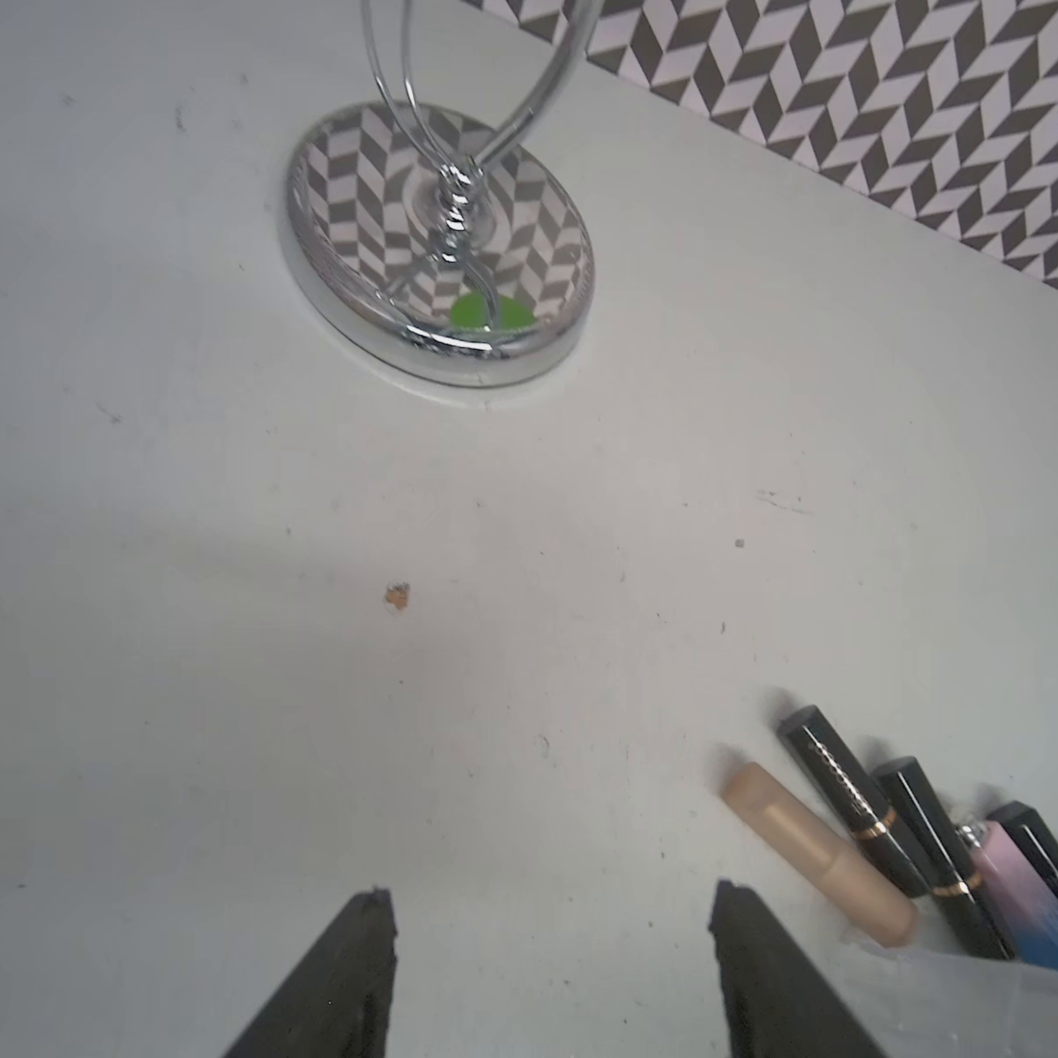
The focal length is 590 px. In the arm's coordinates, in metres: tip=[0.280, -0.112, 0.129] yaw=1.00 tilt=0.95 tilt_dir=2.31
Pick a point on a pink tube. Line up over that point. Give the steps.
Pink tube: at (1020, 903)
Going straight down, the gripper lands at: (410, 885)
Offset right in the picture ≈ 0.259 m
Offset up in the picture ≈ -0.008 m
Picture right, in the arm's axes = (cos(yaw), sin(yaw)) = (cos(1.00), sin(1.00)) = (0.540, 0.841)
Picture up, in the arm's axes = (-sin(yaw), cos(yaw)) = (-0.841, 0.540)
Move = offset right × picture right + offset up × picture up = 0.259 × (0.540, 0.841) + (-0.008) × (-0.841, 0.540) = (0.147, 0.213) m
Target = tip + move = (0.280, -0.112) + (0.147, 0.213) = (0.427, 0.101) m
Length of the move = √(0.147² + 0.213²) = 0.259 m
Lined up before moving (within 0.02 m)? 0.259 ≥ 0.02, so no
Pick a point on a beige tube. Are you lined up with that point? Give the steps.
Beige tube: at (815, 866)
Going straight down, the gripper lands at: (410, 885)
Offset right in the picture ≈ 0.157 m
Offset up in the picture ≈ 0.006 m
Picture right, in the arm's axes = (cos(yaw), sin(yaw)) = (cos(1.00), sin(1.00)) = (0.540, 0.841)
Picture up, in the arm's axes = (-sin(yaw), cos(yaw)) = (-0.841, 0.540)
Move = offset right × picture right + offset up × picture up = 0.157 × (0.540, 0.841) + 0.006 × (-0.841, 0.540) = (0.080, 0.135) m
Target = tip + move = (0.280, -0.112) + (0.080, 0.135) = (0.360, 0.023) m
Length of the move = √(0.080² + 0.135²) = 0.157 m
Lined up (within 0.02 m)? 0.157 ≥ 0.02, so no
